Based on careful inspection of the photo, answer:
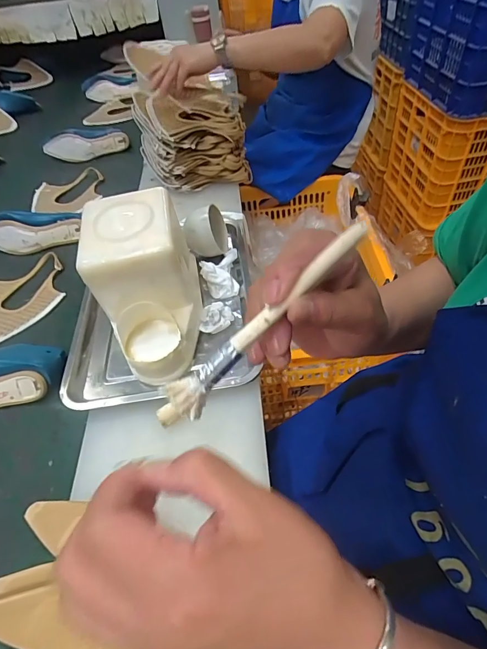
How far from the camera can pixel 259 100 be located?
1453 mm

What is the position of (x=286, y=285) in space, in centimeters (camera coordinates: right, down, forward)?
(2.3, -2.0, 20.1)

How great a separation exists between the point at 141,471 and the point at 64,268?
0.78 meters

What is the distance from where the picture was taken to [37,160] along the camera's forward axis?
123.9cm

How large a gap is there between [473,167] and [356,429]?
3.964 feet

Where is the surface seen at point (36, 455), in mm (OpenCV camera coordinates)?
(-304, 194, 567)

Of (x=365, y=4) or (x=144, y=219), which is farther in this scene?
(x=365, y=4)

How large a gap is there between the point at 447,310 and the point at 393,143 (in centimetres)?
160.0

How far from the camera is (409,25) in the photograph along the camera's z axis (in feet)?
4.34

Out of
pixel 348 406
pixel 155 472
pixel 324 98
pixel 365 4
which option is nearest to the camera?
pixel 155 472

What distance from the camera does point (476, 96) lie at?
1.07 metres

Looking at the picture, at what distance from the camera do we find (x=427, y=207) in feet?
4.51

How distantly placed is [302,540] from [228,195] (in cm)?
86.2

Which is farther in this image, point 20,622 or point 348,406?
point 348,406

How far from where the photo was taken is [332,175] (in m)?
1.10

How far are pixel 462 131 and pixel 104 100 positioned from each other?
4.566ft

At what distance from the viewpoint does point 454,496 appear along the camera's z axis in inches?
9.82

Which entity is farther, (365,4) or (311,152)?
(311,152)

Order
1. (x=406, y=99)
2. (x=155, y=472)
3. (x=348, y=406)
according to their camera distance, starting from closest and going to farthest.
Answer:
(x=155, y=472), (x=348, y=406), (x=406, y=99)

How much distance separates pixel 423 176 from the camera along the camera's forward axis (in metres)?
1.39

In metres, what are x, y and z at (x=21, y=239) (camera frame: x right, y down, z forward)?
(-0.516, -0.197, 0.905)

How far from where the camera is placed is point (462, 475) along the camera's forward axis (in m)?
0.24

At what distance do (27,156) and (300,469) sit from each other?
1.29 meters
